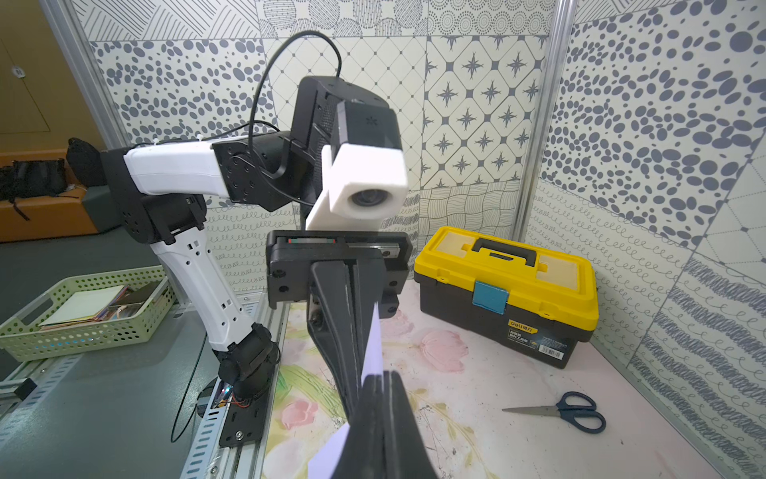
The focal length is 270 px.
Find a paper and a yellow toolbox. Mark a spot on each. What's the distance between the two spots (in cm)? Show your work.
Paper: at (86, 303), depth ≈ 71.3 cm
Yellow toolbox: at (514, 291), depth ≈ 53.7 cm
Offset in the image plane ≈ 105.4 cm
Depth offset = 71.3 - 53.7 = 17.6 cm
Total distance = sqrt(offset in the image plane^2 + depth offset^2) = sqrt(105.4^2 + 17.6^2) = 106.9 cm
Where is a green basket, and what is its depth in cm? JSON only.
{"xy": [70, 336], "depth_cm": 61.6}
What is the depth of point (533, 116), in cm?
73.5
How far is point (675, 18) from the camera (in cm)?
43.8
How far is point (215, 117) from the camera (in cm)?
60.6
